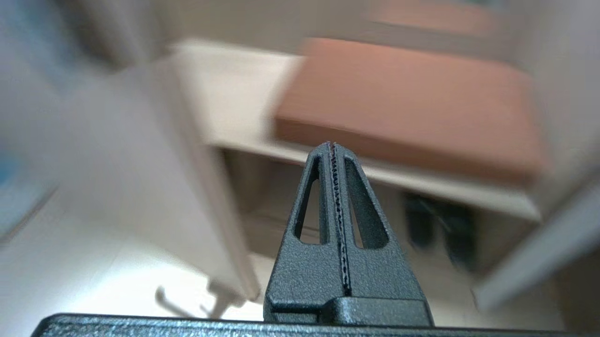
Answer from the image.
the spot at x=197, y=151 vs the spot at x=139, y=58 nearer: The spot at x=139, y=58
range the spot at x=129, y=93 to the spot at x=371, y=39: 843 millimetres
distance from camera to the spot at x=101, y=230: 1196 millimetres
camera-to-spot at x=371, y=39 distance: 1011 millimetres
